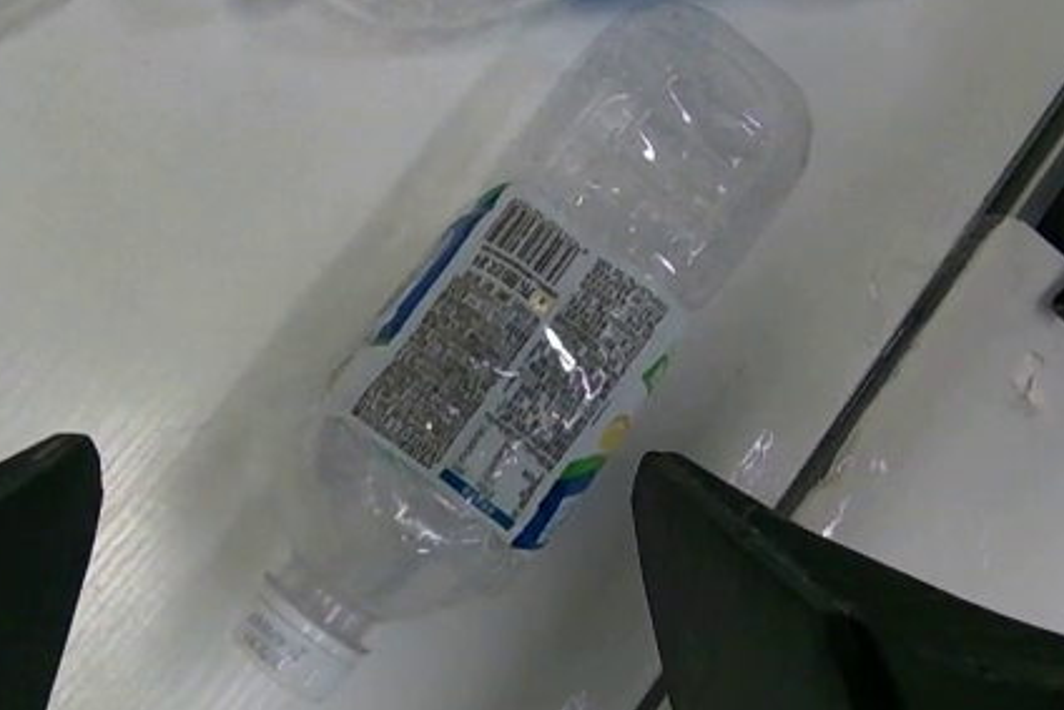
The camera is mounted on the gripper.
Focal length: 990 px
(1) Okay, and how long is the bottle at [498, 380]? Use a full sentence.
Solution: The true length of the bottle at [498, 380], not its pixel size, is 20.1 centimeters.
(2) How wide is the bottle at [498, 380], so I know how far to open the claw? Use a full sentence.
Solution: The physical width of the bottle at [498, 380] comes out to 6.3 centimeters.
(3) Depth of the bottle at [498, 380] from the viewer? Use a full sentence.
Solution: The camera is separated from the bottle at [498, 380] by 22.6 centimeters.
